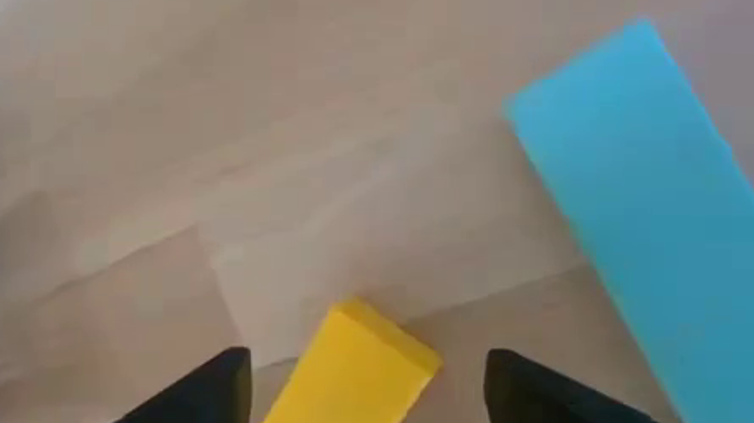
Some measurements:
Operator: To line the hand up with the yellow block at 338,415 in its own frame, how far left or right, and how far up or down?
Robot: left by 0.3 inches and down by 1.0 inches
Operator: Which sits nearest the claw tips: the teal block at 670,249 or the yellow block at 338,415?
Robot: yellow block
